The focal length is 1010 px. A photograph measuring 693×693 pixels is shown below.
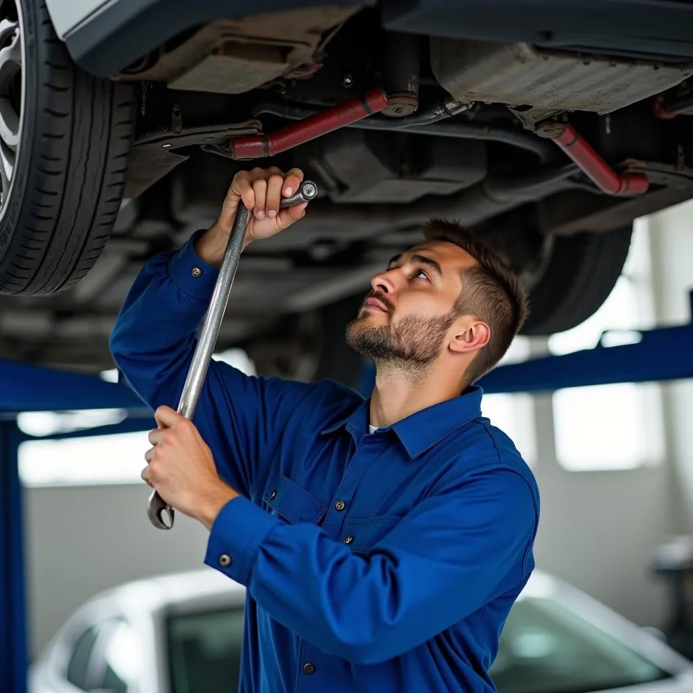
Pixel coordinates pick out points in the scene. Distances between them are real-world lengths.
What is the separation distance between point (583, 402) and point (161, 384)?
30.4 ft

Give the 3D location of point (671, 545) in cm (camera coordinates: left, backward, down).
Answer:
(-292, -908, 179)

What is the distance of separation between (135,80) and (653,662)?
2412 mm

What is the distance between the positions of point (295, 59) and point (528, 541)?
2.46ft

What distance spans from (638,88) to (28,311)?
2409 millimetres

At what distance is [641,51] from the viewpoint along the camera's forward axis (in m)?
1.33

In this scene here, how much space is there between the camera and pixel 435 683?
143 centimetres

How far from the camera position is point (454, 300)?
168 cm

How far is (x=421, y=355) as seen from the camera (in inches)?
64.1

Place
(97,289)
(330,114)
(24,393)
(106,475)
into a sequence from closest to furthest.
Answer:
1. (330,114)
2. (24,393)
3. (97,289)
4. (106,475)

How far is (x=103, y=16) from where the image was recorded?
48.1 inches

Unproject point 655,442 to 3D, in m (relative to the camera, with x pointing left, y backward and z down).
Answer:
(-3.41, -11.16, 1.07)

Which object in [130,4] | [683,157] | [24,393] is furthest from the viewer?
[24,393]

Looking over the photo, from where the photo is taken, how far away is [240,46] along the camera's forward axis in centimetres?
126

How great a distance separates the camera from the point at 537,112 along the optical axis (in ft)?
5.18

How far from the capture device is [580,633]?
3.07 metres

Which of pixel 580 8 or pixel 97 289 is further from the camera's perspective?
pixel 97 289

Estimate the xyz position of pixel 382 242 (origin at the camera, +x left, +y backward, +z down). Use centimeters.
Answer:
(-10, -273, -28)

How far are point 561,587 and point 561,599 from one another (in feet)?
0.53

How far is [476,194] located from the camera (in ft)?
7.41

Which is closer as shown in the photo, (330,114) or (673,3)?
(673,3)

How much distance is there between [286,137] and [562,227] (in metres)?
1.01
